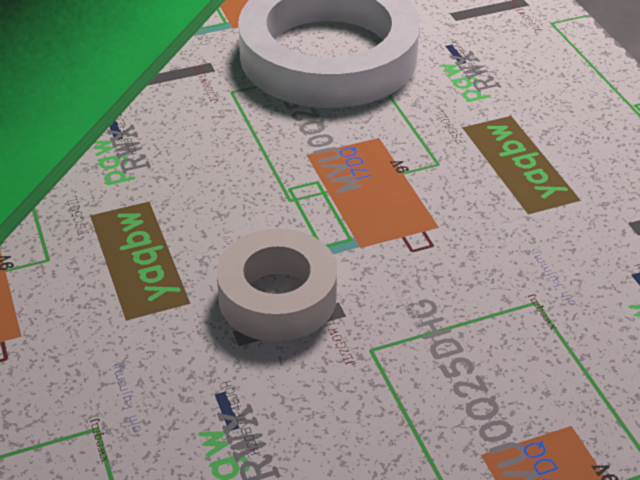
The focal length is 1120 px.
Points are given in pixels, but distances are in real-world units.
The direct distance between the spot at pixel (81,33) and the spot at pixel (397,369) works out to 31.5 cm.
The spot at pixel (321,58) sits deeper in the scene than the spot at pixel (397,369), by 13.8 cm.
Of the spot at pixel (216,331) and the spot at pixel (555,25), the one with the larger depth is the spot at pixel (555,25).
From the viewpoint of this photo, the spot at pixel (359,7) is 70.9 cm away.
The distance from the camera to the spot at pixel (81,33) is 69.0 cm.
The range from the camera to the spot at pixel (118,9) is 71.0 cm.
